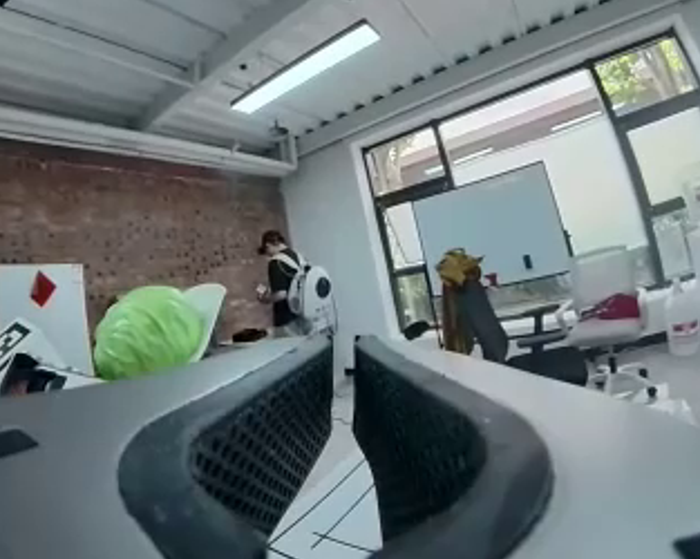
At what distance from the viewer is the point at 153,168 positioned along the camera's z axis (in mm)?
2737

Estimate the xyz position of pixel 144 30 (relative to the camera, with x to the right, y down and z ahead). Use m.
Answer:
(-1.310, -1.467, 1.504)

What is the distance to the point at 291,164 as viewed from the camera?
3.827 m

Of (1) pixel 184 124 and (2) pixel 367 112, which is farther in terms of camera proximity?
(2) pixel 367 112

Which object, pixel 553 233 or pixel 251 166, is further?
pixel 251 166

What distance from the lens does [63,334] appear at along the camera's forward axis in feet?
5.377

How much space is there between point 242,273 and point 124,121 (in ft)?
6.404

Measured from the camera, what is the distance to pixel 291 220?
4.212 metres

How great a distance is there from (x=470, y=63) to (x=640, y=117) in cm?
167.4

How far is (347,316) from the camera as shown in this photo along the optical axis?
3930 millimetres

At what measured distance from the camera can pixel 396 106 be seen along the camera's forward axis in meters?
3.104

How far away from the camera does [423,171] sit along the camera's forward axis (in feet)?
11.420

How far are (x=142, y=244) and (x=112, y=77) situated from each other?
1.407 metres

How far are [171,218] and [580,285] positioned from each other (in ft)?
11.280

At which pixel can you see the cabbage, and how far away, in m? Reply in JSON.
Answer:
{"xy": [150, 334], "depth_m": 0.242}

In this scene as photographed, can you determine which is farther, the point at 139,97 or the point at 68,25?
the point at 139,97

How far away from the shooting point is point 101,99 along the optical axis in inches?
82.89

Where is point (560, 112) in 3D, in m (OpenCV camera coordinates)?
(2.049, -1.464, 2.666)
